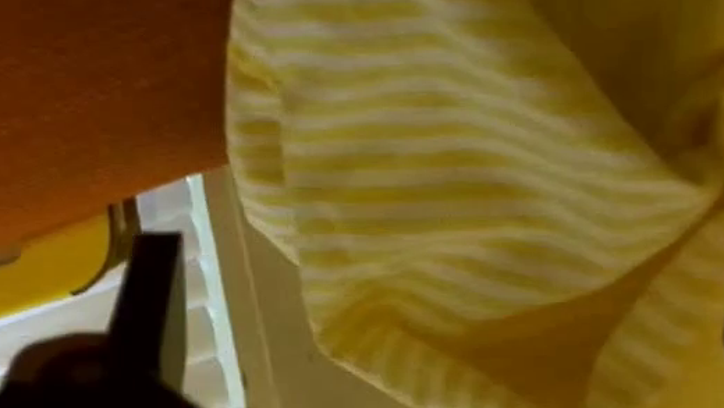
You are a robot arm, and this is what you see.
I need to know: is the towel at <447, 107> over 400 mm from the camera? True or false? false
What's the camera depth reading for pixel <664, 249>? approx. 235 mm
how far the towel at <447, 107> from pixel <418, 258> approx. 41 mm
Judge whether pixel <261, 383> lies more than 720 mm away from the camera. True or false? false
For this image, is pixel <418, 258> less than 400 mm away from the camera? True or false? true
